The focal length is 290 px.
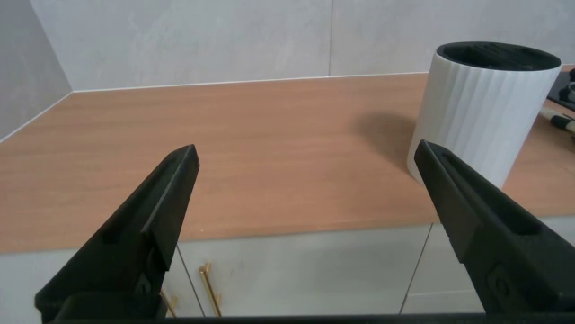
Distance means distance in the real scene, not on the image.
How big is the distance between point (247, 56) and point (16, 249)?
2.137 feet

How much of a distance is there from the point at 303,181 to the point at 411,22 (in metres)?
0.620

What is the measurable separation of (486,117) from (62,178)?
0.658 meters

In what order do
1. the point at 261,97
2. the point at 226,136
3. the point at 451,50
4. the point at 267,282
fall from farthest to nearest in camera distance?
1. the point at 261,97
2. the point at 226,136
3. the point at 267,282
4. the point at 451,50

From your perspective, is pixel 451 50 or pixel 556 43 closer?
pixel 451 50

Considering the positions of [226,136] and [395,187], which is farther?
[226,136]

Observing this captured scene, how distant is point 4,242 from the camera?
39.3 cm

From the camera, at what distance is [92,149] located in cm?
57.5

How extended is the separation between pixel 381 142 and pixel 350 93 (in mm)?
248

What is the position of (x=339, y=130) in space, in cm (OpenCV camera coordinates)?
(10.9, -7.2, 60.4)

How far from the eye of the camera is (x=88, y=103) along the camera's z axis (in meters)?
0.764

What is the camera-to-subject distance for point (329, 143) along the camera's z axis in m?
0.564

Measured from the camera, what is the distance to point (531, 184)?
1.492 feet

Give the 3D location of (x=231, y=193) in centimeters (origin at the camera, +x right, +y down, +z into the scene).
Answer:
(-8.6, 4.4, 45.8)

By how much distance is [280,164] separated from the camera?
515 millimetres

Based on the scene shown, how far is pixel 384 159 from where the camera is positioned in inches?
20.35

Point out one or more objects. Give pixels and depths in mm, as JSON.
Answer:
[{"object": "holder", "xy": [486, 107], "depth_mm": 347}]

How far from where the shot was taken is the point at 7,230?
1.349 ft
